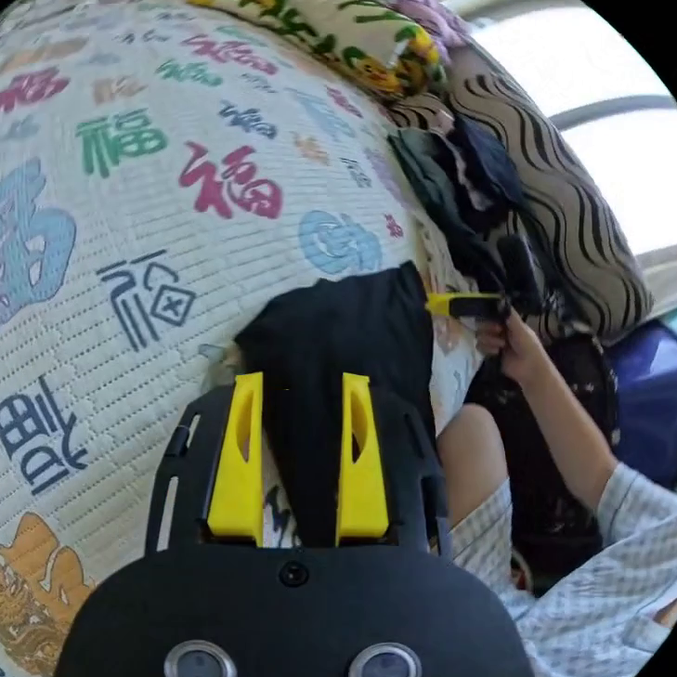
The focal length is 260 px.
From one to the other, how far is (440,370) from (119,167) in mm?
511

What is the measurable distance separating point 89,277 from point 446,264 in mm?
525

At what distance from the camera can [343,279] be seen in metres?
0.296

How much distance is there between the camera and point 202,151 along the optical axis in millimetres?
220

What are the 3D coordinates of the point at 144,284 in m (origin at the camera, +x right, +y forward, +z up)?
(-0.145, 0.161, 0.045)

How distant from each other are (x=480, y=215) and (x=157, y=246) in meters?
0.760

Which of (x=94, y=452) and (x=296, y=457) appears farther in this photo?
(x=296, y=457)

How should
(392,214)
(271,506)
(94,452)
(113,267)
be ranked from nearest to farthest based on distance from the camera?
(94,452), (113,267), (271,506), (392,214)

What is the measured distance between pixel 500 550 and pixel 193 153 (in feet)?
2.276

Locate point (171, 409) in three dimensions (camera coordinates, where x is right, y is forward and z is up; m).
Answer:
(-0.119, 0.156, -0.049)

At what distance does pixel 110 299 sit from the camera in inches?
5.56

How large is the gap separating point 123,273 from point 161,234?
4.8 centimetres

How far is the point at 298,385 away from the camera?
8.12 inches

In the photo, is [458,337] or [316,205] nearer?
[316,205]

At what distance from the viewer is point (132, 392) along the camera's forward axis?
0.140 meters

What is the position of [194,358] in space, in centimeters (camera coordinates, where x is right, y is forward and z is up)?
(-10.9, 17.7, -1.3)

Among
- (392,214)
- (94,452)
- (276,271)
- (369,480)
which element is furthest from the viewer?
(392,214)

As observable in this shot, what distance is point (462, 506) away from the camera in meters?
0.357

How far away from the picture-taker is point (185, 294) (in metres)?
0.182

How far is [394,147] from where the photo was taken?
62.4 cm

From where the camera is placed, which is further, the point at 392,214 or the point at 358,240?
the point at 392,214

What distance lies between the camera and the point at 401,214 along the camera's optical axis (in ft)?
1.583

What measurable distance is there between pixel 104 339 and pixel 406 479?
198 millimetres
